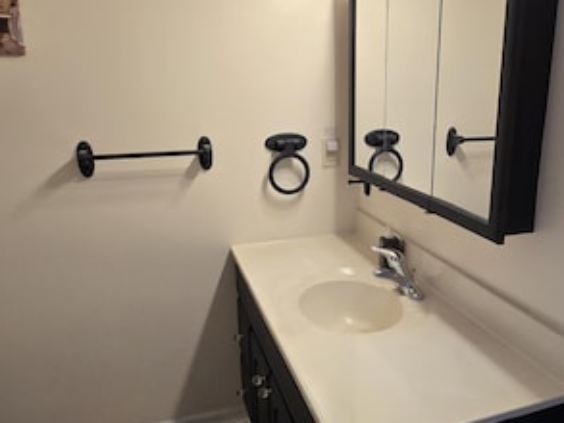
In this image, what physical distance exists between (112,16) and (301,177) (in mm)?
821

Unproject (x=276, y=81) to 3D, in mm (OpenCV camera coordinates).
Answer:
(-11, -461, 1855)

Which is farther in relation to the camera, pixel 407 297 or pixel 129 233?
pixel 129 233

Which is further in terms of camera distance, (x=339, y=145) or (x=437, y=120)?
(x=339, y=145)

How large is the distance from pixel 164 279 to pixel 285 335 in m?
0.81

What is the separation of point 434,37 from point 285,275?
857mm

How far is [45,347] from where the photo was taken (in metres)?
1.95

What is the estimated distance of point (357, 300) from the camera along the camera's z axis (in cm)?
166

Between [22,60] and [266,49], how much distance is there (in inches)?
29.6

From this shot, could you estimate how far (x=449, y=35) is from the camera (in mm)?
1259

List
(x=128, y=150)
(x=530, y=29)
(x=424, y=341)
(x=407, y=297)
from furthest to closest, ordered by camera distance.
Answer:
(x=128, y=150)
(x=407, y=297)
(x=424, y=341)
(x=530, y=29)

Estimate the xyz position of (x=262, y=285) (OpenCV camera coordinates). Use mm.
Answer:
(-52, 230, 1613)

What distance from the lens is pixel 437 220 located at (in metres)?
1.50

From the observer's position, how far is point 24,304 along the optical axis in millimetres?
1893

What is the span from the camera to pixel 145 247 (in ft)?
6.32

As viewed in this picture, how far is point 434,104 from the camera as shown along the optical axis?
1377 millimetres

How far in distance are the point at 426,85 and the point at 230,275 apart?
3.43 ft

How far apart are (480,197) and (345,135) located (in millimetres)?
867

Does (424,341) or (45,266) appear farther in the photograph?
(45,266)

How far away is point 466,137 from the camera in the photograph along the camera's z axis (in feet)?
4.03

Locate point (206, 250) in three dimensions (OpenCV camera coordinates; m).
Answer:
(-0.27, 0.15, 1.97)

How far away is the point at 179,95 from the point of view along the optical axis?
5.91 ft

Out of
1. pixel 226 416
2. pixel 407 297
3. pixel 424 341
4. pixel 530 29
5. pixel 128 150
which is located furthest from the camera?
pixel 226 416
